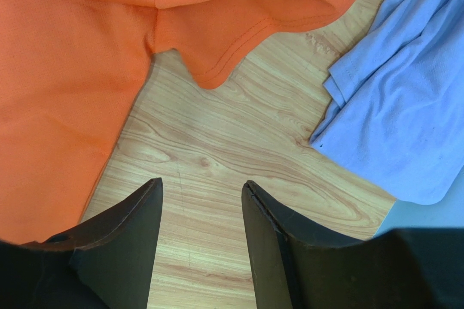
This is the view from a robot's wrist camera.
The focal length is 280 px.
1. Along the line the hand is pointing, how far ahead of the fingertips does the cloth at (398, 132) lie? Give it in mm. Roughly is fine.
105 millimetres.
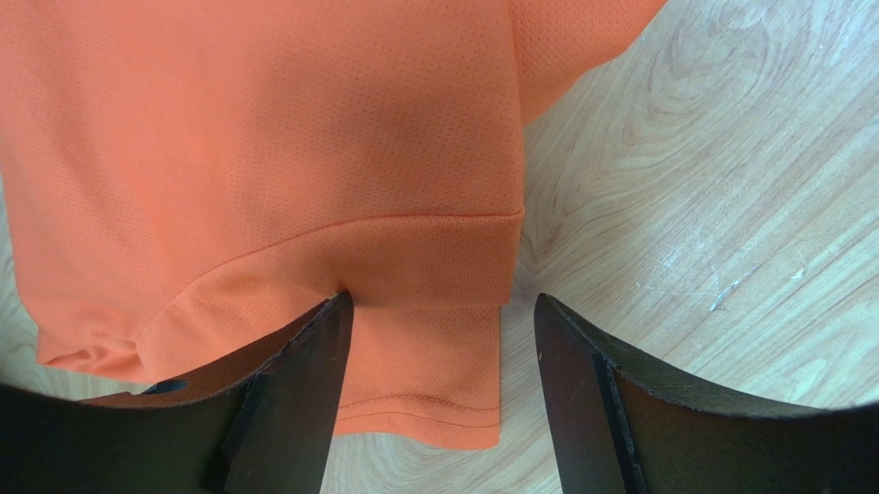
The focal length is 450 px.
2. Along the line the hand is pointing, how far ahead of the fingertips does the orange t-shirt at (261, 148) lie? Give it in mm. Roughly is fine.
29 millimetres.
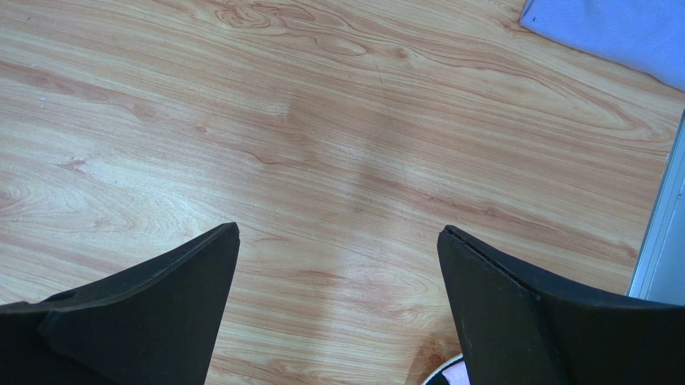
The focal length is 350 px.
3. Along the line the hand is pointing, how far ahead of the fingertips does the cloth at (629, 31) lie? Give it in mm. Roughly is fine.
202 millimetres.
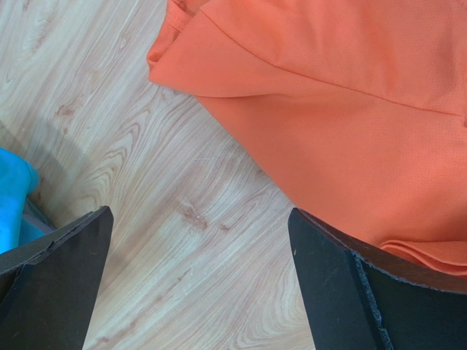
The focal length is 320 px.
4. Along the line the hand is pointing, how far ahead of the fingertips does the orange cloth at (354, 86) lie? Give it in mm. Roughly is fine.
99 millimetres.
